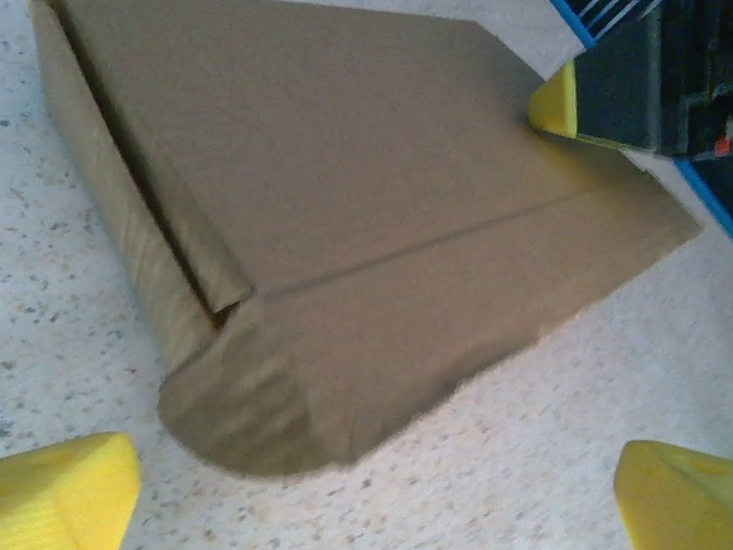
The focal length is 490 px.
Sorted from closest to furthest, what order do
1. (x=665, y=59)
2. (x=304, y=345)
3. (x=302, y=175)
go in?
(x=304, y=345)
(x=302, y=175)
(x=665, y=59)

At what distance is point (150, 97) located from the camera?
158 millimetres

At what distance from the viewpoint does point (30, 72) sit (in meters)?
0.220

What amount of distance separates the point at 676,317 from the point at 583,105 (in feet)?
0.863

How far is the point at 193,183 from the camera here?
14.0 centimetres

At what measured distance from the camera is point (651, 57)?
20.9 centimetres

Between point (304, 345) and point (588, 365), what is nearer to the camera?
point (304, 345)

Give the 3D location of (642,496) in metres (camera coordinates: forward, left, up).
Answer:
(0.085, -0.049, -0.039)

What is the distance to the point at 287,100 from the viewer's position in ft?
0.604

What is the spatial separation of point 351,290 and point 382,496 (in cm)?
12.1

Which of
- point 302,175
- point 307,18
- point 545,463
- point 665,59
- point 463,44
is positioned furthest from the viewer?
point 463,44

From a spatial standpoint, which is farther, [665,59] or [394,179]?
[665,59]

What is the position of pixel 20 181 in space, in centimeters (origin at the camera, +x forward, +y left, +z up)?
(19.7, 13.9, 3.8)

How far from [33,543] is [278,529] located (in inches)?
5.30

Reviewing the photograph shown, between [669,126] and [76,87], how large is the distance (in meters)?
0.240

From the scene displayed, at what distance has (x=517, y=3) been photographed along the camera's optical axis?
53.9 centimetres

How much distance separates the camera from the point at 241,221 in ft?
0.448

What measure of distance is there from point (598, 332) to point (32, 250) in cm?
33.3

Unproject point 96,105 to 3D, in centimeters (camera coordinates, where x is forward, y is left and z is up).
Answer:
(16.5, 9.1, 5.7)

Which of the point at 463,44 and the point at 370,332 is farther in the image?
the point at 463,44

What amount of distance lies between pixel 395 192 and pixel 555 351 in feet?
0.635

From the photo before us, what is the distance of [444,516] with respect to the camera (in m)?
0.222

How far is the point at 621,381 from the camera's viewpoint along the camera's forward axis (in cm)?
33.0
